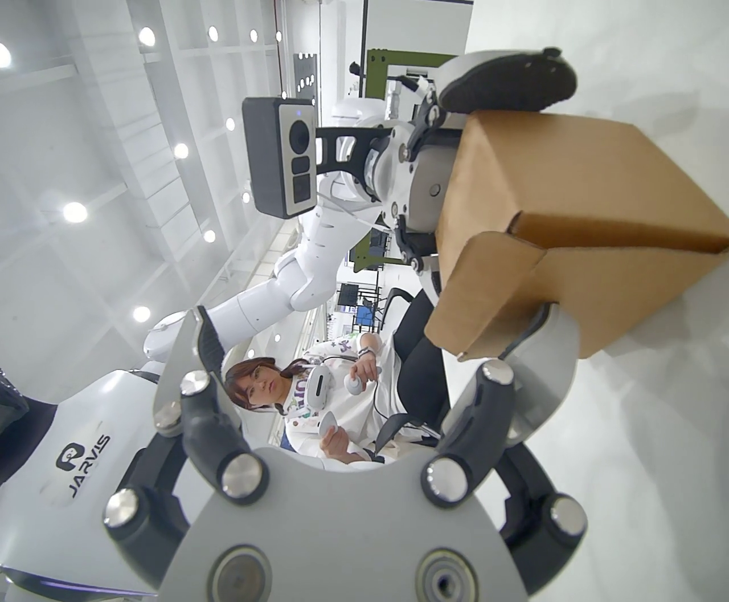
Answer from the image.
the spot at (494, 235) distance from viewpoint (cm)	8
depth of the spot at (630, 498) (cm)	10
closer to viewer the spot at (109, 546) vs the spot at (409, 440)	spot at (109, 546)
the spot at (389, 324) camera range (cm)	107
